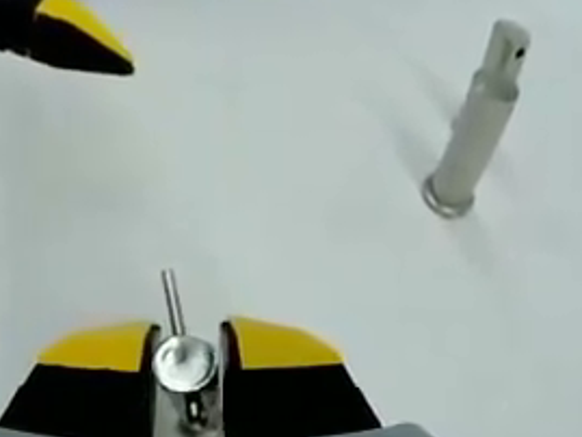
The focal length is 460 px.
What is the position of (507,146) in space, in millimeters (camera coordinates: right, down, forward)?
(119, -32, 229)

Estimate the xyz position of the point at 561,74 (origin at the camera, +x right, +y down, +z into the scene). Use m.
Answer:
(0.198, -0.085, 0.275)

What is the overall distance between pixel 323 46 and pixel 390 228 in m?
0.133

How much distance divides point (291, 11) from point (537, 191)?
0.652ft

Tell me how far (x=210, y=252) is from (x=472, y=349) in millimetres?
111

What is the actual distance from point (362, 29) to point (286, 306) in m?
0.199

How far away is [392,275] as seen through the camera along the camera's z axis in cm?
18.1

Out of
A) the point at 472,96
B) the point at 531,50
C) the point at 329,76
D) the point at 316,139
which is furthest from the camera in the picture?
the point at 531,50

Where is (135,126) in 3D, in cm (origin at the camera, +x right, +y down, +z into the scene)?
(-7.8, -4.5, 21.7)

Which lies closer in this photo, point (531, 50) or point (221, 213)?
point (221, 213)

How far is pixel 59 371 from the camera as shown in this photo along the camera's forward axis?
7.8cm

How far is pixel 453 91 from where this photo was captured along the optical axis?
25.2 centimetres

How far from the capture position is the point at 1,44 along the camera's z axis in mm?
149

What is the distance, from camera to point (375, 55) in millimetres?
268

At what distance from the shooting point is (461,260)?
0.610 feet

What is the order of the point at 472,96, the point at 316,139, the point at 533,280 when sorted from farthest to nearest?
1. the point at 316,139
2. the point at 533,280
3. the point at 472,96

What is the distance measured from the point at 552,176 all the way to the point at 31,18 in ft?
0.850

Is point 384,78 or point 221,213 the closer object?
point 221,213

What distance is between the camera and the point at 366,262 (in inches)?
7.20

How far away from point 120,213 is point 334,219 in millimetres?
90

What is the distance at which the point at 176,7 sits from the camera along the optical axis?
11.39 inches

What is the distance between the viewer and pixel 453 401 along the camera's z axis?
0.151 metres
